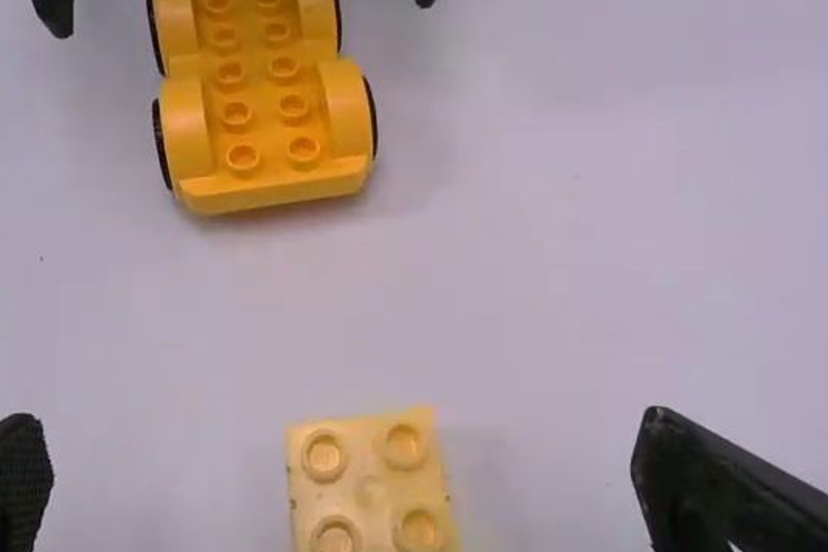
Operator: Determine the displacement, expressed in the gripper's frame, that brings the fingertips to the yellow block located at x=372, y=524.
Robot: right by 0.7 cm, then down by 3.1 cm, then forward by 1.0 cm
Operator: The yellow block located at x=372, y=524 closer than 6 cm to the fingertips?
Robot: yep
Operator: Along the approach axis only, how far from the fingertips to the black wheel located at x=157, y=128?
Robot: approximately 8.9 cm
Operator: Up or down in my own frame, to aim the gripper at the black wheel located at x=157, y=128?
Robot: up
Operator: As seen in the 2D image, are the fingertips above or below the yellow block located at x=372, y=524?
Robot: above
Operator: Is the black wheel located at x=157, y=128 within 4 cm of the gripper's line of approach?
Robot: nope
